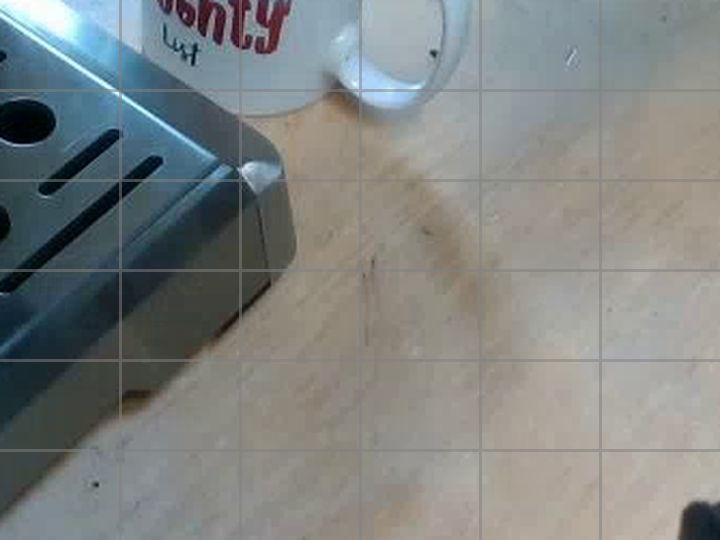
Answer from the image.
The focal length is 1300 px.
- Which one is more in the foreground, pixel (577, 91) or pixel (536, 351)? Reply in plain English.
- Of pixel (577, 91) and pixel (536, 351), nearest the camera position is pixel (536, 351).
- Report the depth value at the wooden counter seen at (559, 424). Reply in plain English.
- Along the camera's viewing axis, the wooden counter seen at (559, 424) is 418 millimetres out.
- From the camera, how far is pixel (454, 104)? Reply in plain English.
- Looking through the camera, pixel (454, 104) is about 500 millimetres away.
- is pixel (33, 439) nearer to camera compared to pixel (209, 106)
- yes
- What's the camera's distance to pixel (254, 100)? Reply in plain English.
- The distance from the camera to pixel (254, 100) is 472 millimetres.
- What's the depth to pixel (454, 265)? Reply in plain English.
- The range from the camera to pixel (454, 265) is 451 millimetres.
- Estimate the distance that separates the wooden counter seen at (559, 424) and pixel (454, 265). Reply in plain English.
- The direct distance between the wooden counter seen at (559, 424) and pixel (454, 265) works out to 68 millimetres.
